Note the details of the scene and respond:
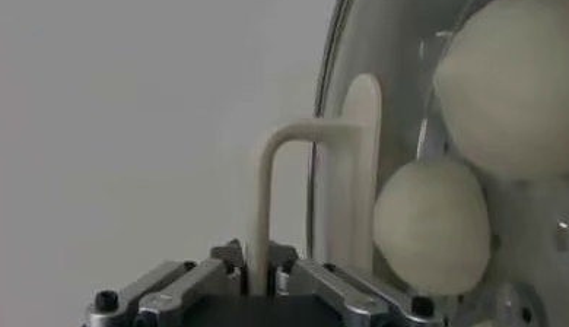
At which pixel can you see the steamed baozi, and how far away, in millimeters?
(530, 83), 187 millimeters

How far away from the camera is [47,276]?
46.1 cm

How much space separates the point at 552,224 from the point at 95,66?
1.330ft

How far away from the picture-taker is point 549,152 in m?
0.194

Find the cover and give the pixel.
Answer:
[347, 175]

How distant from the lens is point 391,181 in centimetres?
28.9

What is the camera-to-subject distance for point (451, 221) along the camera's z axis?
266 mm

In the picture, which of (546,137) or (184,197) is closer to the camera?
(546,137)

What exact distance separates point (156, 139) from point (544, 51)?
371mm

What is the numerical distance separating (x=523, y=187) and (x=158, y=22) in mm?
366

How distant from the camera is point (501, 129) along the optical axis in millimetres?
199

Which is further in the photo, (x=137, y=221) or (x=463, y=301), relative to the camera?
(x=137, y=221)

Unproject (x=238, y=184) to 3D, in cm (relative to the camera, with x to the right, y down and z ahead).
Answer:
(-4.9, 2.1, 49.9)

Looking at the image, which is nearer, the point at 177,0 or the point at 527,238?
the point at 527,238

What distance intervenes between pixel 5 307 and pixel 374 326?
1.421ft

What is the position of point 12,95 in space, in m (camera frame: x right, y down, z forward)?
(-0.269, -0.066, 0.444)

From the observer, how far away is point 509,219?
256mm

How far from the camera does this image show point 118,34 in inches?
18.27

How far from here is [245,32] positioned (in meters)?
0.492
